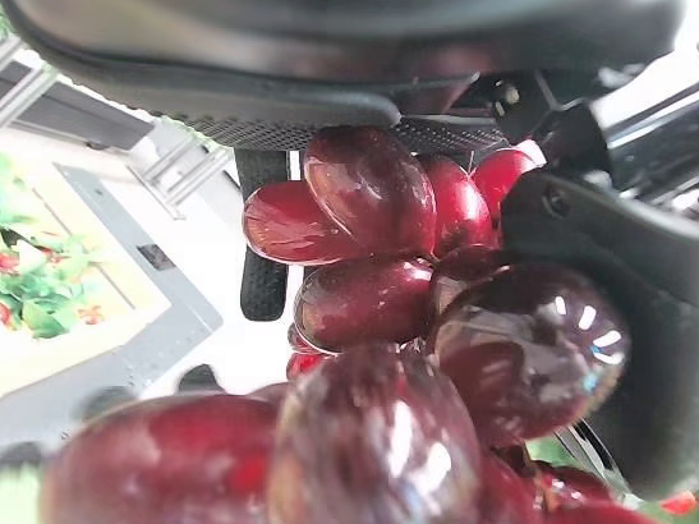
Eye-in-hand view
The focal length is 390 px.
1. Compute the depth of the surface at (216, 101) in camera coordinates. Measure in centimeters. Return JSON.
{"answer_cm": 5.6}
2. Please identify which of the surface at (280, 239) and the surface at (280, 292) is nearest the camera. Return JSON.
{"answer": "surface at (280, 239)"}
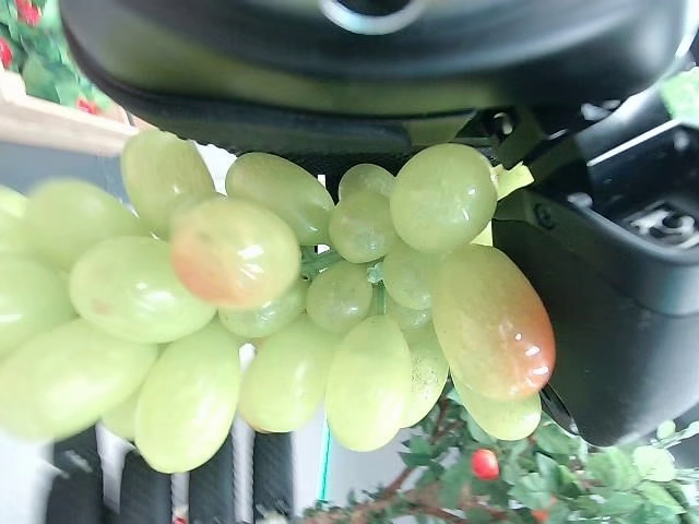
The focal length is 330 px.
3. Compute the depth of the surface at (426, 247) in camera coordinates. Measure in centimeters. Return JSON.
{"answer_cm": 7.1}
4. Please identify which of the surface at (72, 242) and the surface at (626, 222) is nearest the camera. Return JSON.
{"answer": "surface at (626, 222)"}
